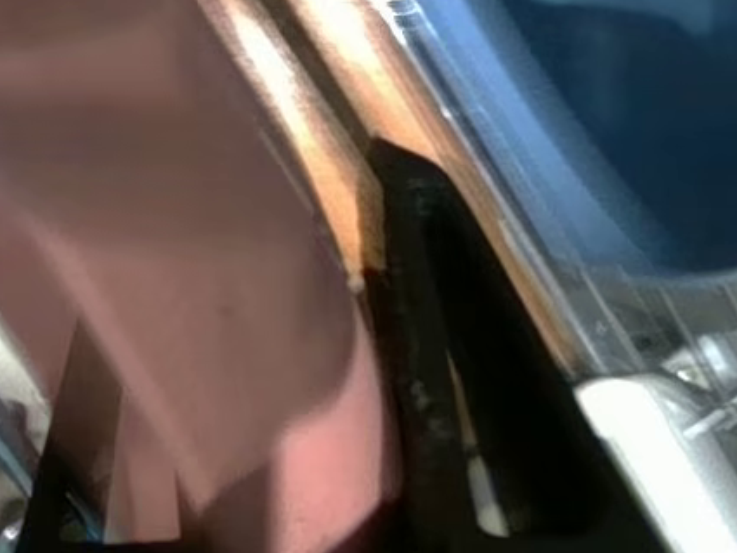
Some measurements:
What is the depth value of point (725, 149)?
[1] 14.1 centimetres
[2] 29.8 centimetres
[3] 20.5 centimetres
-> 3
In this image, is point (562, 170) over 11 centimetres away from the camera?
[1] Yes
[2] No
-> 1
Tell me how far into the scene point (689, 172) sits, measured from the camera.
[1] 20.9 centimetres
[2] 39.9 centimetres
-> 1
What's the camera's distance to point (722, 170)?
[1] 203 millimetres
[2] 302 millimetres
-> 1
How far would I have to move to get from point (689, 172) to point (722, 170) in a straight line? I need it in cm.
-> 0.7 centimetres
